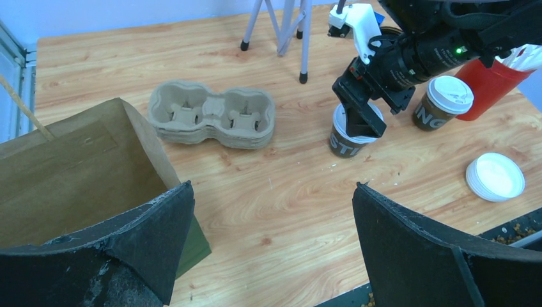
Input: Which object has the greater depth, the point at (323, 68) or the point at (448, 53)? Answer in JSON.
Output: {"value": "point at (323, 68)"}
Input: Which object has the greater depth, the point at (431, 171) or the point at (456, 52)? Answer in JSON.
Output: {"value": "point at (431, 171)"}
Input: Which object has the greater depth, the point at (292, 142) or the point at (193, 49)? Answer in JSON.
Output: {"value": "point at (193, 49)"}
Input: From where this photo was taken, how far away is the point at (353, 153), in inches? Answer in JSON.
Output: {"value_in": 20.6}
